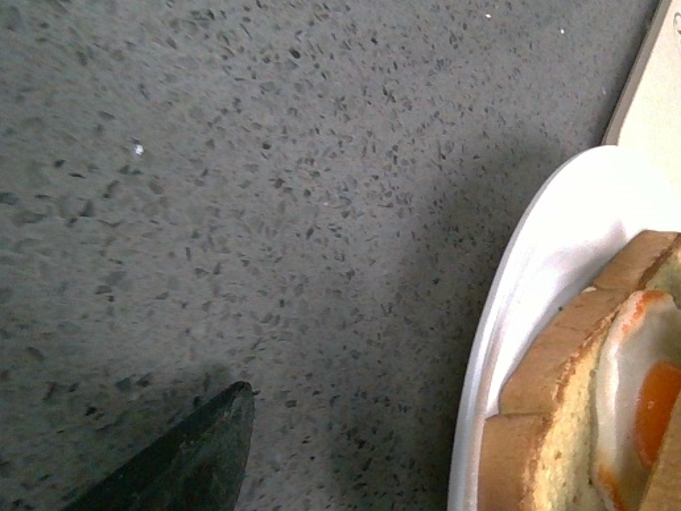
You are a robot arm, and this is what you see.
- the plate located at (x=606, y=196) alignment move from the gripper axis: right by 5.7cm, up by 1.1cm
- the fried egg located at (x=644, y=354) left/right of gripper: right
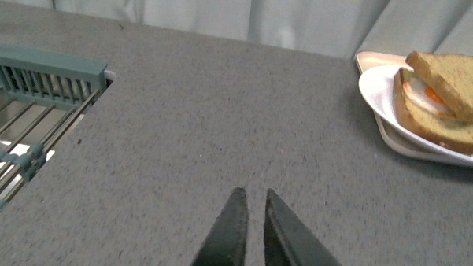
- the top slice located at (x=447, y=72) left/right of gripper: right
